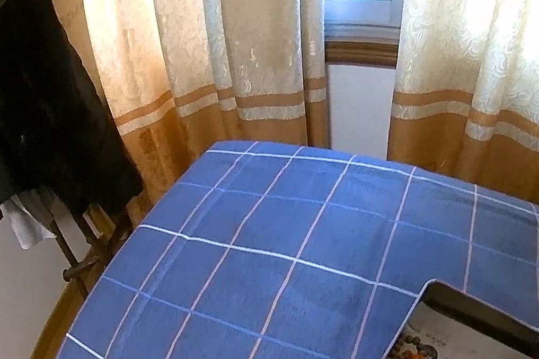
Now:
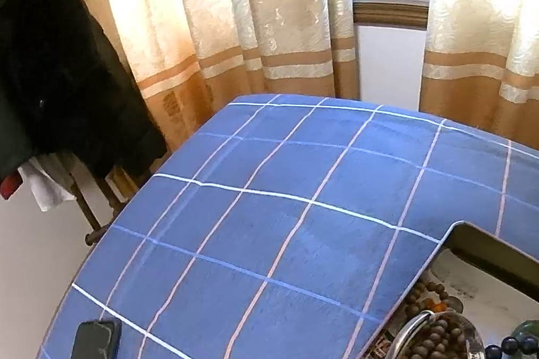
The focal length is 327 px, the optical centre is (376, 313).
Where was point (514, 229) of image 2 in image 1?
[481, 277]
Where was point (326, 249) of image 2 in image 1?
[313, 306]
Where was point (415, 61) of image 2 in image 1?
[384, 100]
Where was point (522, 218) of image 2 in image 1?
[488, 266]
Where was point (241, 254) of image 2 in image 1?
[235, 311]
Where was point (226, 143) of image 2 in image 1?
[208, 195]
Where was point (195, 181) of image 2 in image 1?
[182, 234]
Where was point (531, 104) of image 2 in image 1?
[496, 139]
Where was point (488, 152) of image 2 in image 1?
[456, 201]
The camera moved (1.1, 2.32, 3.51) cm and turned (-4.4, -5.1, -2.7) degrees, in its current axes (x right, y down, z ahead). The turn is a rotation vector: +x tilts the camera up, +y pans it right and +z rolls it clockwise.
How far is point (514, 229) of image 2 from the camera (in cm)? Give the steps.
Same point in image 1: (481, 277)
Lens distortion: too large to triangulate
Depth ≈ 29.5 cm
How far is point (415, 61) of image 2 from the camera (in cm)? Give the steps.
Same point in image 1: (384, 100)
Lens distortion: too large to triangulate
Depth ≈ 60.9 cm
